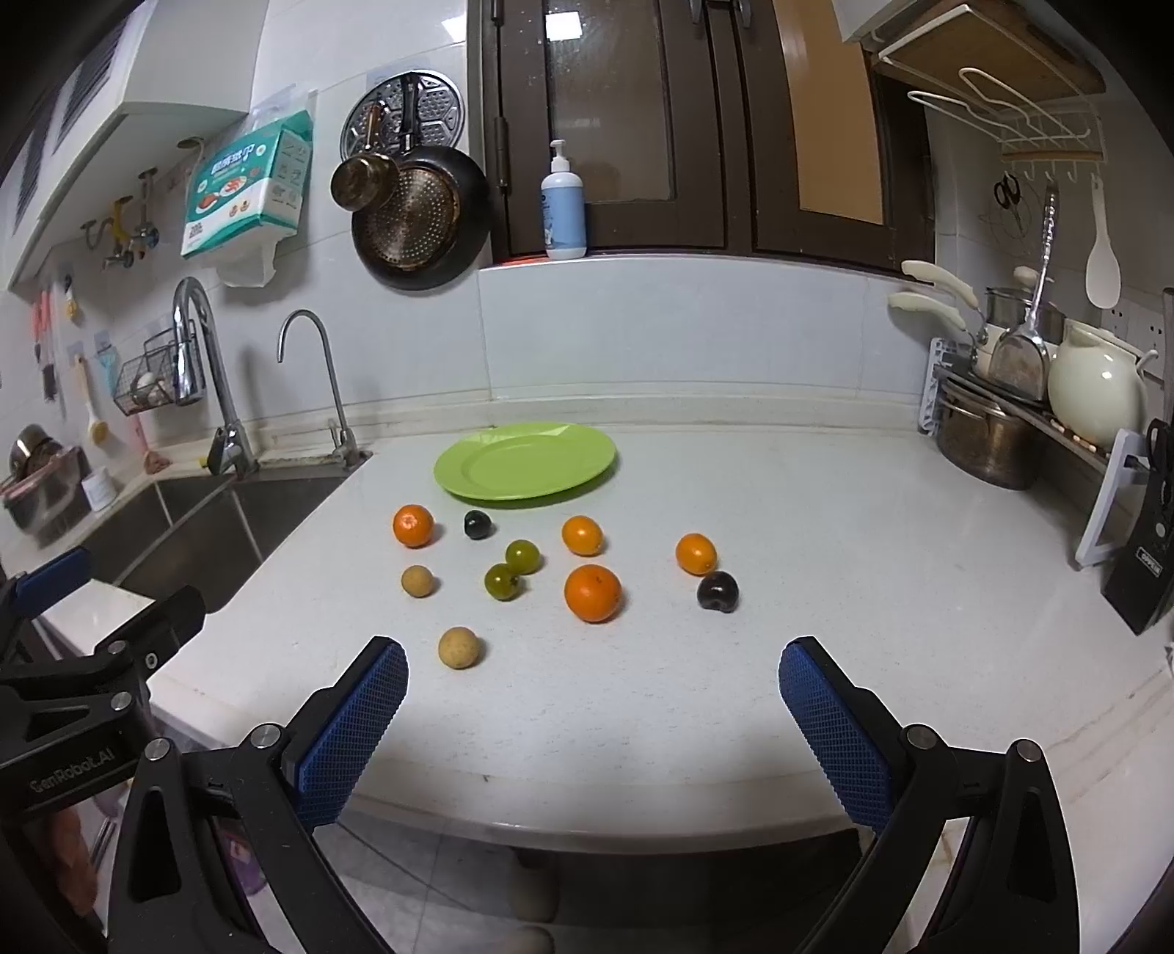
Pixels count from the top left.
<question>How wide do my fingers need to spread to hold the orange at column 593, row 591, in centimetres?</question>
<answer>3.9 cm</answer>
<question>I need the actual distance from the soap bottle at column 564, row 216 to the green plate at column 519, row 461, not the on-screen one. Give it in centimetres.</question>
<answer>34.9 cm</answer>
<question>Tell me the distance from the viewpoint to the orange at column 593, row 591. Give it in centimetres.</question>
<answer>30.3 cm</answer>
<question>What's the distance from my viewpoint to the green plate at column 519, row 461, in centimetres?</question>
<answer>55.5 cm</answer>
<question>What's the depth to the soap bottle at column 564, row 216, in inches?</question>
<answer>21.0 in</answer>
